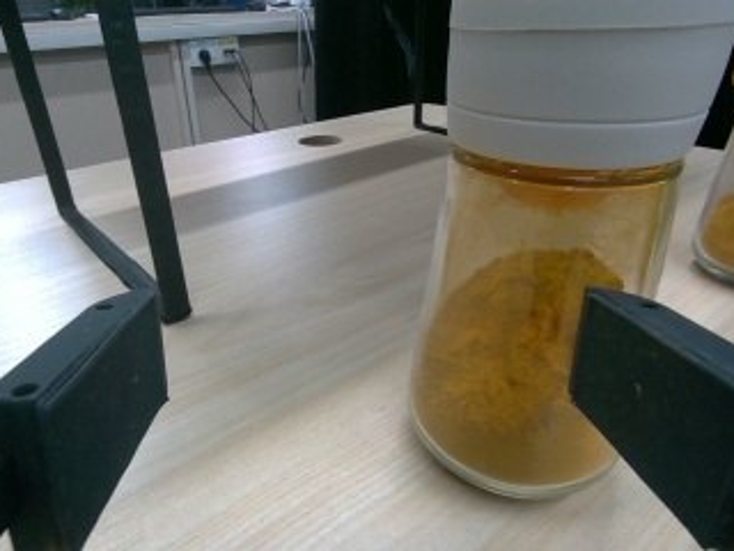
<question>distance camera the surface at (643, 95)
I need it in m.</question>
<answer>0.115 m</answer>
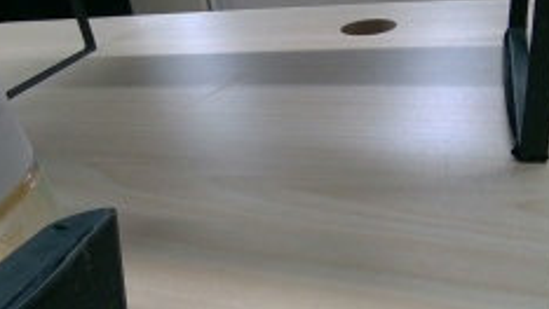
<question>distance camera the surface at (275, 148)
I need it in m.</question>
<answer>0.350 m</answer>
